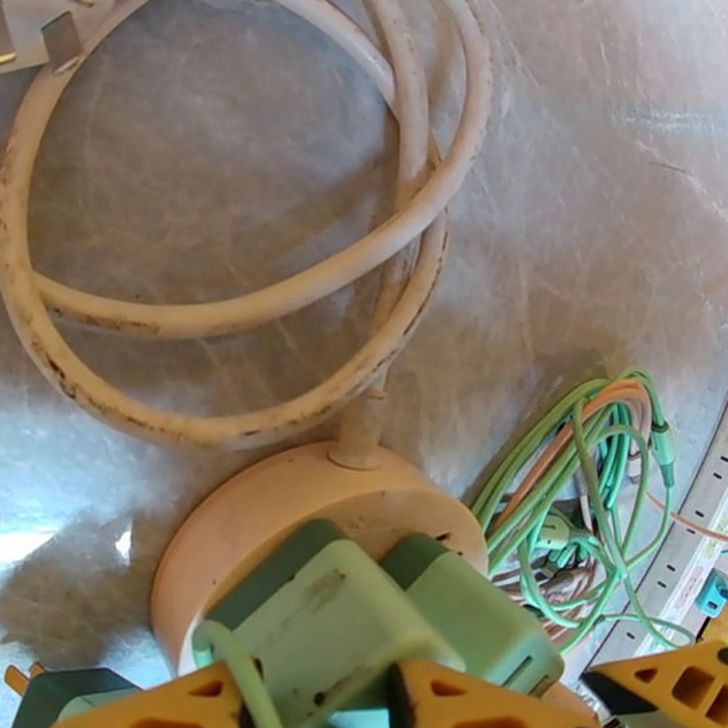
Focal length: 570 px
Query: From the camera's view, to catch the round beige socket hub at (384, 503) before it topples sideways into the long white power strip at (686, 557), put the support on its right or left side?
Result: right
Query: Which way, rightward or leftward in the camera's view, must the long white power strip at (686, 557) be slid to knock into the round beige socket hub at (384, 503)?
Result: leftward
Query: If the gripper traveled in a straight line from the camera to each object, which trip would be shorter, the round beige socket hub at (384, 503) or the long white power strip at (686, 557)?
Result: the round beige socket hub
